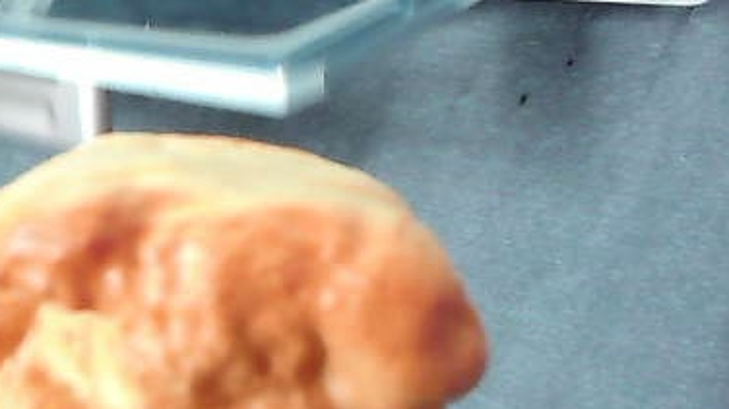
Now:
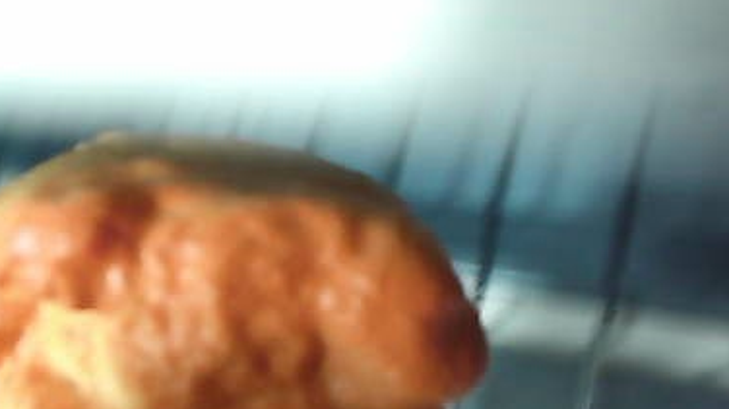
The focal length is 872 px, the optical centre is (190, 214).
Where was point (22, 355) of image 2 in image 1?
moved
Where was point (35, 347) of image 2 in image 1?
moved
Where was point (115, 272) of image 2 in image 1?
moved
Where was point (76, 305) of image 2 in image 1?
moved
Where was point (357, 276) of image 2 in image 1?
moved
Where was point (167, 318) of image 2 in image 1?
moved
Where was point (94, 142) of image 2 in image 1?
moved
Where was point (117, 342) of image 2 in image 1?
moved
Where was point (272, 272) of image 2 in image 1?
moved
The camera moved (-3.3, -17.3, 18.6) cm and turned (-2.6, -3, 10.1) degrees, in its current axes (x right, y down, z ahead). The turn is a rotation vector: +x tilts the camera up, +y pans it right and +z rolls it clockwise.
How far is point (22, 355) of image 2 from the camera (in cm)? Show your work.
Match in image 1: it moved, so can't triangulate
Depth ≈ 7.9 cm
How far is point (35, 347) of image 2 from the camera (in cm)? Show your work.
Match in image 1: it moved, so can't triangulate
Depth ≈ 7.8 cm
